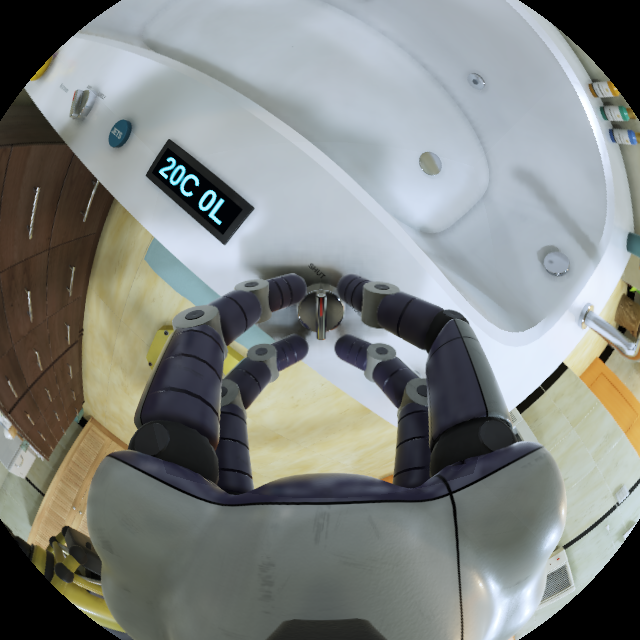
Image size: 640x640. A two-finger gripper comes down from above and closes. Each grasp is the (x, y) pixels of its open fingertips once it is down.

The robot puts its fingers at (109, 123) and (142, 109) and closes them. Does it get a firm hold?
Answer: No

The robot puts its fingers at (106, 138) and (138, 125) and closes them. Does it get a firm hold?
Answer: Yes

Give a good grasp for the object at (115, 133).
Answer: [[112, 156], [131, 111]]

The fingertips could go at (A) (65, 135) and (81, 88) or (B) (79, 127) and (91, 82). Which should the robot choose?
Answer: B

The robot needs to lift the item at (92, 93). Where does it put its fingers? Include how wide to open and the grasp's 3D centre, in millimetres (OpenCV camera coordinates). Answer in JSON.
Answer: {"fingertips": [[79, 128], [93, 81]], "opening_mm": 75, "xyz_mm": [-304, -281, 70]}

